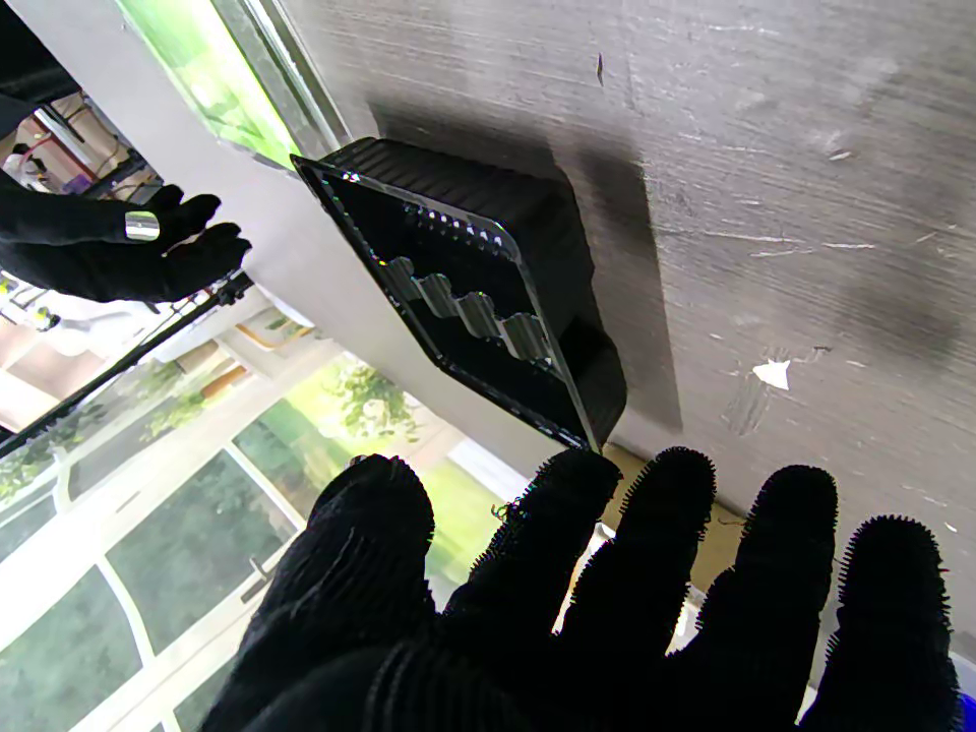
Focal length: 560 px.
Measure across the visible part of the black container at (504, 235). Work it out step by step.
Physical size ~ 15.1 cm
Edge pixels: (409, 145), (610, 429)
Apparent size = sqrt((610 - 409)**2 + (429 - 145)**2) = 348 px
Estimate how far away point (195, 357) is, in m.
1.03
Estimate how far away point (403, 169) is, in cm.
21.2
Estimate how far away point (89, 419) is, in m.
0.99
